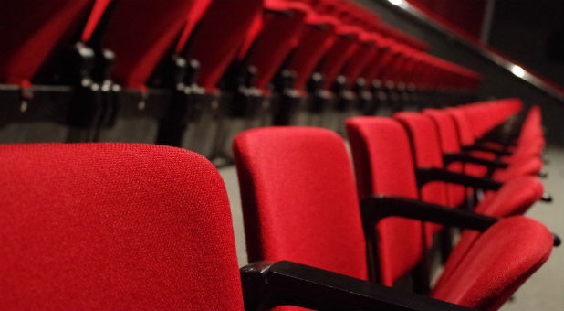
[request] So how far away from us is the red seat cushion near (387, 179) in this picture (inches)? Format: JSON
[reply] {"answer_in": 91.4}
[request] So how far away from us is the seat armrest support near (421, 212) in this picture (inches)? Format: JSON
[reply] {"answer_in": 84.0}
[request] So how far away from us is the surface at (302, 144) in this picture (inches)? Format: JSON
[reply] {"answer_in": 74.2}
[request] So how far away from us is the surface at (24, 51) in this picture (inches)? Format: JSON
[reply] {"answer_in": 86.4}
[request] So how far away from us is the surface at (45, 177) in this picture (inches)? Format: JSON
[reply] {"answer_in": 50.9}
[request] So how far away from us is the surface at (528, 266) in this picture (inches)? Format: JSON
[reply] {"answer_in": 60.2}
